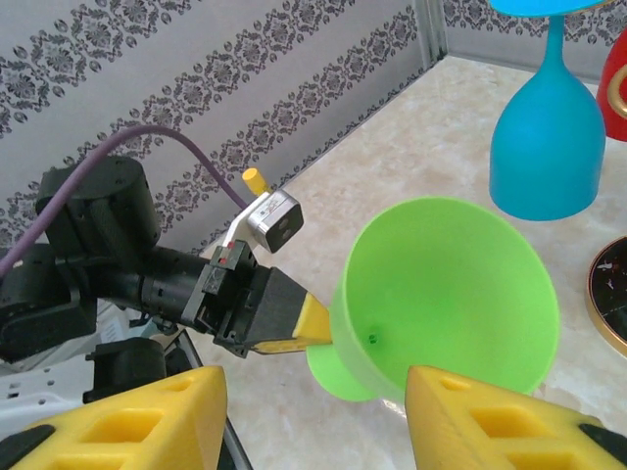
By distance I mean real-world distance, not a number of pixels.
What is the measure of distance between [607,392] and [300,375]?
30.9 cm

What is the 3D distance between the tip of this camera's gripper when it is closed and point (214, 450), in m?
0.027

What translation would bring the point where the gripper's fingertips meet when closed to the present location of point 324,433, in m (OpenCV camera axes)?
(0.011, 0.175, 0.323)

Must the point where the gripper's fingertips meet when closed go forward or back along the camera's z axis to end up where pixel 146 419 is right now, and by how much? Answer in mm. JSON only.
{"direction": "back", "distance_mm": 23}

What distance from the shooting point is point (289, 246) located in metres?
0.612

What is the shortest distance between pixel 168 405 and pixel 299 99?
2.346 feet

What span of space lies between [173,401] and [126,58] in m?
0.600

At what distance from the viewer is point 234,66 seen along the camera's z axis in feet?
2.060

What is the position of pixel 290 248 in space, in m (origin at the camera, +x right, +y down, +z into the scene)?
(-0.037, 0.014, 0.609)

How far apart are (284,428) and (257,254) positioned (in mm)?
278

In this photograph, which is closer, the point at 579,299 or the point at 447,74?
the point at 579,299

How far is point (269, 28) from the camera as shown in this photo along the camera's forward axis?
628 mm

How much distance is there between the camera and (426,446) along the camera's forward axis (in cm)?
7.9

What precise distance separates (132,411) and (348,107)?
0.789 m

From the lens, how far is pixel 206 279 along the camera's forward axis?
0.869ft

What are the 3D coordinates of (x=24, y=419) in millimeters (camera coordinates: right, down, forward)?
(-264, 165, 348)

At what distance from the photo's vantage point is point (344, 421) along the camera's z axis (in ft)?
1.362

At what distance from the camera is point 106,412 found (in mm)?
69

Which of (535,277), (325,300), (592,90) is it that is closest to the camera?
(535,277)

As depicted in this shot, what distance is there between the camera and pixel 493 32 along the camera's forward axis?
27.37 inches

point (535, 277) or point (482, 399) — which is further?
point (535, 277)

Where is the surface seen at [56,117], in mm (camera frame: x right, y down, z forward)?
(-358, -169, 530)

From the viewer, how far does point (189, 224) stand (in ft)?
2.384

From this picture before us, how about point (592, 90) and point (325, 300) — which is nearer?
point (325, 300)

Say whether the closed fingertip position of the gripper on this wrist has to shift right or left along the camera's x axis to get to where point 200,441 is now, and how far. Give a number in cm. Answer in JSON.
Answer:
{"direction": "left", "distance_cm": 2.3}

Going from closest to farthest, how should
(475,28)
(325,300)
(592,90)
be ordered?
(325,300), (592,90), (475,28)

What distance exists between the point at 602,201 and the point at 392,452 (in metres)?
0.379
